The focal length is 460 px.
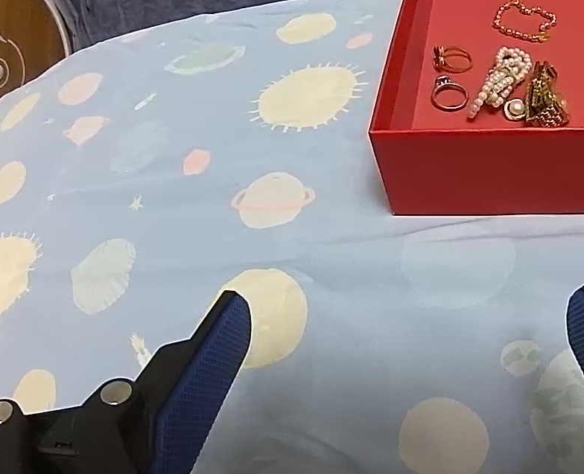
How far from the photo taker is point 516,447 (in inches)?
4.98

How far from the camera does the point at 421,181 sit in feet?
0.576

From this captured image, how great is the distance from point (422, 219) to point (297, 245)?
57mm

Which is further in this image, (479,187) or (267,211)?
(267,211)

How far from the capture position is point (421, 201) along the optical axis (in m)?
0.185

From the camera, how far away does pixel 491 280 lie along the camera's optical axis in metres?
0.164

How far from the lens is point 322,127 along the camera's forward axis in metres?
0.249

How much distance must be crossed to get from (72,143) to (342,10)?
24.1 cm

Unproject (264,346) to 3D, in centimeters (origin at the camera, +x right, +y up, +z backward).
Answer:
(-1.2, -4.4, -18.4)

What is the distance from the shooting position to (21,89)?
43.8cm

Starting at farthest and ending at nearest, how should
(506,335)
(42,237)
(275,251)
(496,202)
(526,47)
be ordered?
(42,237), (526,47), (275,251), (496,202), (506,335)

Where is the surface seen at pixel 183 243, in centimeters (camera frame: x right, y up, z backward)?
(-5.6, -0.4, -23.3)

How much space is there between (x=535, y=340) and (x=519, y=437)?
0.121 feet

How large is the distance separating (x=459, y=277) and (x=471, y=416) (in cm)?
5.6

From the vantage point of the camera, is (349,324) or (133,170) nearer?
(349,324)

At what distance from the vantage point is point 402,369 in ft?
0.520

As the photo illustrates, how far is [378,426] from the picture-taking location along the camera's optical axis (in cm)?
14.9

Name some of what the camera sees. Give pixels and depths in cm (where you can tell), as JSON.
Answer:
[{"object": "rings", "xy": [444, 85]}, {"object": "table", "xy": [185, 197], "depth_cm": 25.3}]
